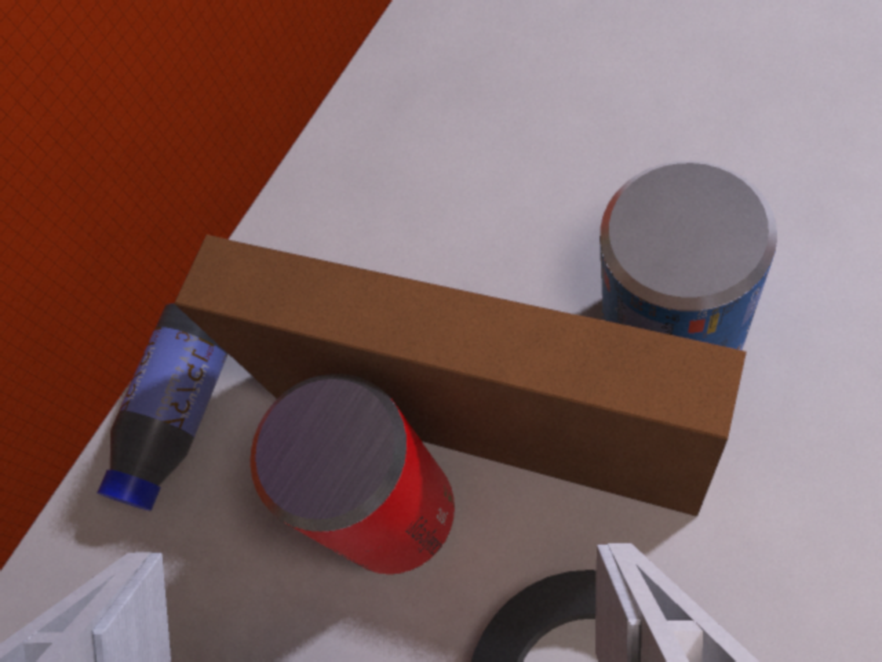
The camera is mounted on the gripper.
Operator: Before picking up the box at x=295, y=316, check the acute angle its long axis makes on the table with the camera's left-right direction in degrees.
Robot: 18 deg
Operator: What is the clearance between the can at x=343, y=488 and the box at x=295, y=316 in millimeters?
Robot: 7 millimetres
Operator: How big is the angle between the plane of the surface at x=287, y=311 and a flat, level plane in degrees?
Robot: 0 deg
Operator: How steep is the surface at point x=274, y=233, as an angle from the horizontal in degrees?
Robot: 0 deg
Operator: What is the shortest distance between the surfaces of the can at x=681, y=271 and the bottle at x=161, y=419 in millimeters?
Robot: 208 millimetres
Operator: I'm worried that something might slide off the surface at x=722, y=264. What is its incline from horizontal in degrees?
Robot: 0 deg
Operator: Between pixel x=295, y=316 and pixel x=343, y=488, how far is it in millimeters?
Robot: 75 millimetres
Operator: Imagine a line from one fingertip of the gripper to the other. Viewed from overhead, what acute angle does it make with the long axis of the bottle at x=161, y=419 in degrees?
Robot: 72 deg
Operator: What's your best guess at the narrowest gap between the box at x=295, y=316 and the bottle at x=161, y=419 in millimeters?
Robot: 35 millimetres
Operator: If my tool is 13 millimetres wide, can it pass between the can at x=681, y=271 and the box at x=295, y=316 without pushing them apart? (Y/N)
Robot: Y
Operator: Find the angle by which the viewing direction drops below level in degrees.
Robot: 64 deg
